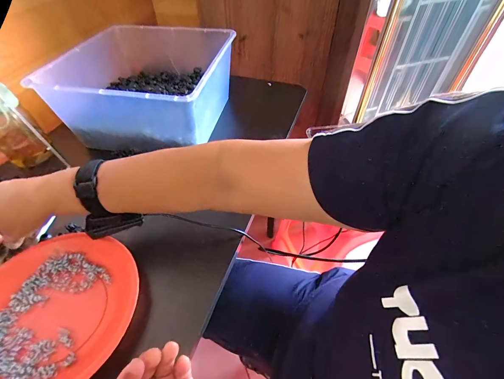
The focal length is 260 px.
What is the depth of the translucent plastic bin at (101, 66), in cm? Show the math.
Edge pixels: (20, 83), (229, 89)
True span ~ 43.6 cm
Apparent span = sqrt((229 - 20)**2 + (89 - 83)**2) = 209 px
Distance = focal length * true span / apparent span = 260 * 43.6 / 209 = 54.2 cm
